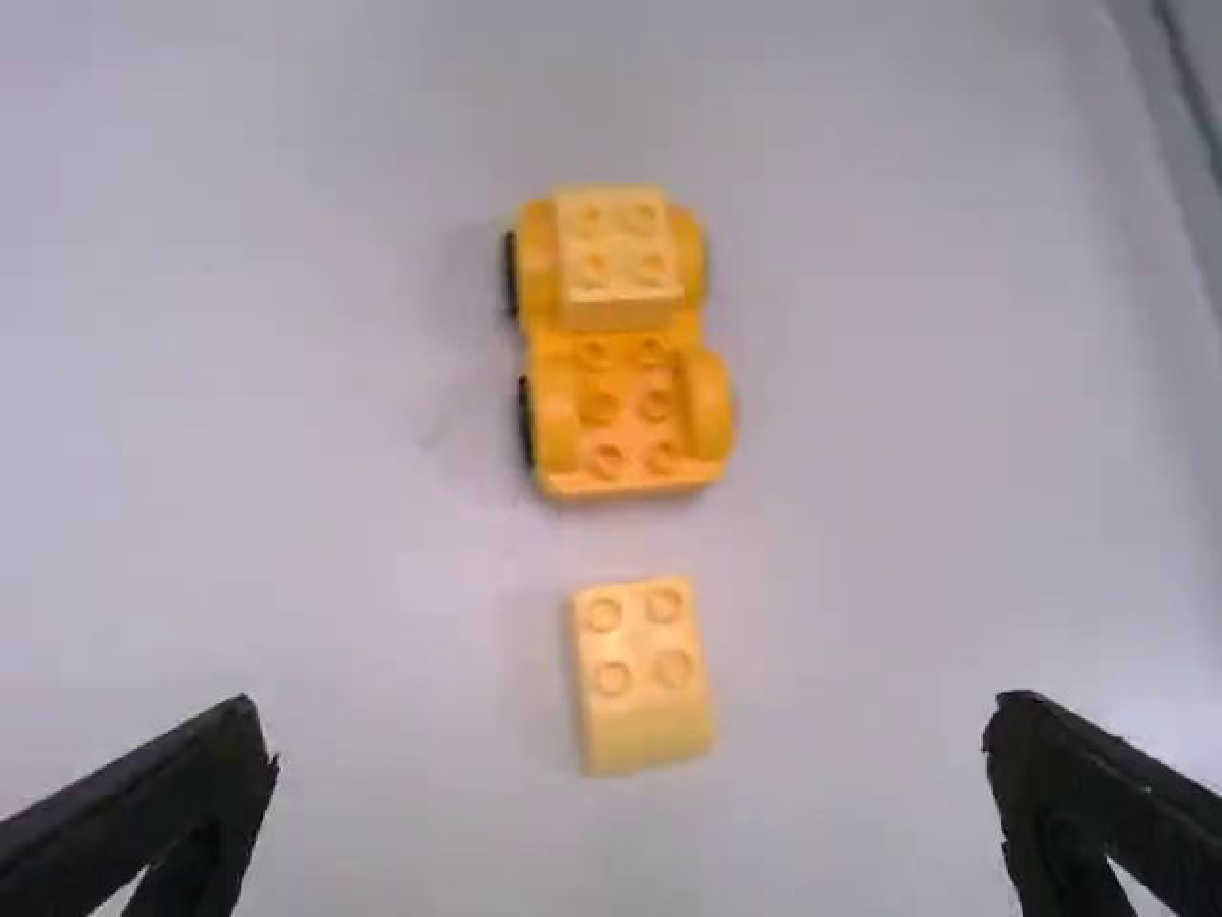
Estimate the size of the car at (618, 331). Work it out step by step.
Real size ≈ 8.8 cm
Edges: (604, 188), (635, 494)
Size in pixels = √((635 − 604)² + (494 − 188)²) = 308 px
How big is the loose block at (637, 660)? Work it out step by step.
Real size ≈ 4.8 cm
Edges: (627, 581), (652, 766)
Size in pixels = √((652 − 627)² + (766 − 581)²) = 187 px
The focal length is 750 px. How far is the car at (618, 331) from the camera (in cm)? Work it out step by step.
Distance = focal length × real size ÷ size in pixels = 750 × 8.8 ÷ 308 = 21.4 cm
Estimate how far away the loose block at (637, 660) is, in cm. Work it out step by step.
Distance = focal length × real size ÷ size in pixels = 750 × 4.8 ÷ 187 = 19.3 cm
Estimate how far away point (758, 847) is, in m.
0.200
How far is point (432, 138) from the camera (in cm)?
25.8
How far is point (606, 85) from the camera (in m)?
0.277
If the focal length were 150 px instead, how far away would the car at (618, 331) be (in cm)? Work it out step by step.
Distance = focal length × real size ÷ size in pixels = 150 × 8.8 ÷ 308 = 4.3 cm
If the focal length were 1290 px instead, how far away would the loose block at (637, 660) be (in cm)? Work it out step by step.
Distance = focal length × real size ÷ size in pixels = 1290 × 4.8 ÷ 187 = 33.1 cm
